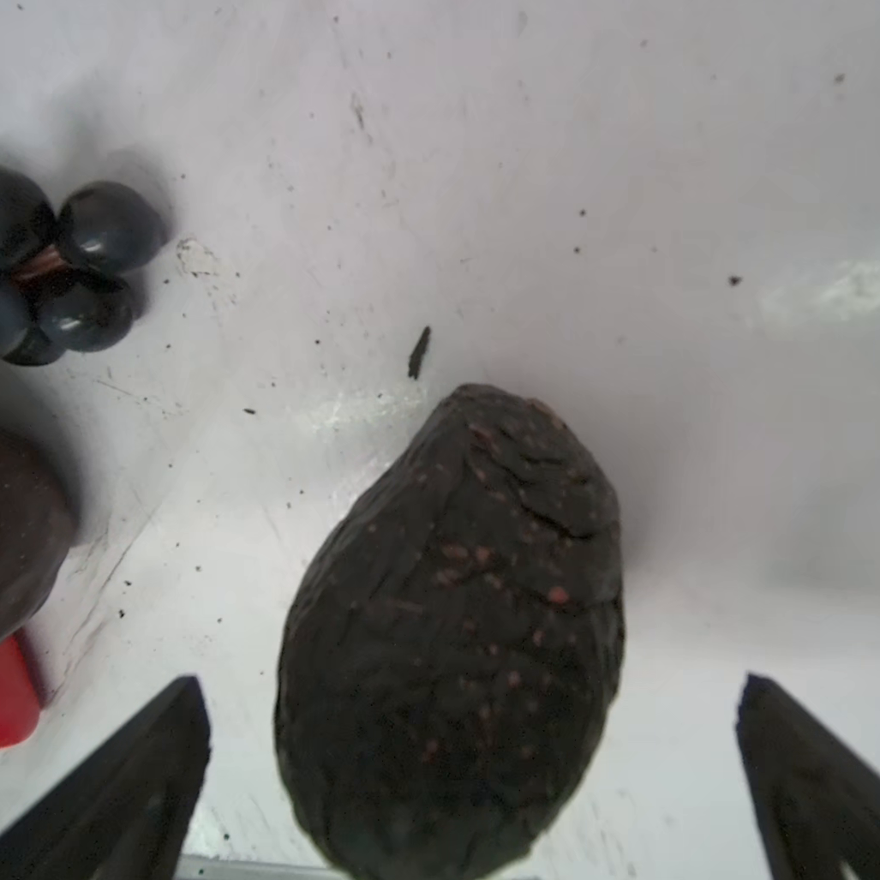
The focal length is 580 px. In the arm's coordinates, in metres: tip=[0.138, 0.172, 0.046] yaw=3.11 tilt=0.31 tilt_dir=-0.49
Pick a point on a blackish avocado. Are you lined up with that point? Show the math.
Blackish avocado: pixel (451, 631)
Going straight down, the gripper lands at: (475, 722)
Error right in the image ≈ -0.001 m
Error up in the image ≈ 0.023 m
Image right, in the arm's axes = (cos(yaw), sin(yaw)) = (cos(3.11), sin(3.11)) = (-1.000, 0.032)
Image up, in the arm's axes = (-sin(yaw), cos(yaw)) = (-0.032, -1.000)
Move = error right × image right + error up × image up = -0.001 × (-1.000, 0.032) + 0.023 × (-0.032, -1.000) = (0.000, -0.023) m
Target = tip + move = (0.138, 0.172) + (0.000, -0.023) = (0.138, 0.149) m
Length of the move = √(0.000² + (-0.023)²) = 0.023 m
Lined up (within 0.02 m)? 0.023 ≥ 0.02, so no
